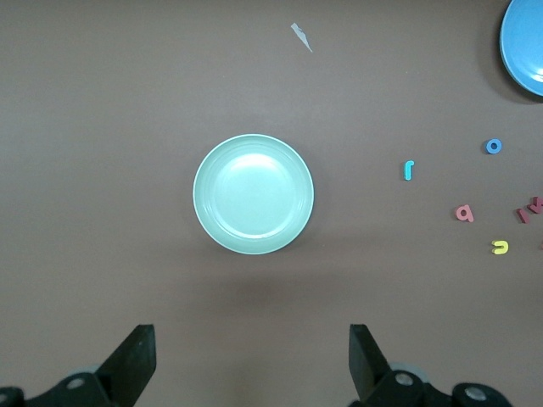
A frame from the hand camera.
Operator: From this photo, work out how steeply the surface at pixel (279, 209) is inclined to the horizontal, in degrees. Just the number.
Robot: 2
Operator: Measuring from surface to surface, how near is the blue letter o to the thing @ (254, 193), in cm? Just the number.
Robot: 29.9
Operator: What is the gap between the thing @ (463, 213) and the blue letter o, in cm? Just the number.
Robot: 9.2
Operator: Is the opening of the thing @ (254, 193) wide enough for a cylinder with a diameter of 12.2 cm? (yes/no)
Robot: yes
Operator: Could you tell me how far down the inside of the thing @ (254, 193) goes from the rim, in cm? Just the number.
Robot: 1.7
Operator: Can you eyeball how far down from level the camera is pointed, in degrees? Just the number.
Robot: 84
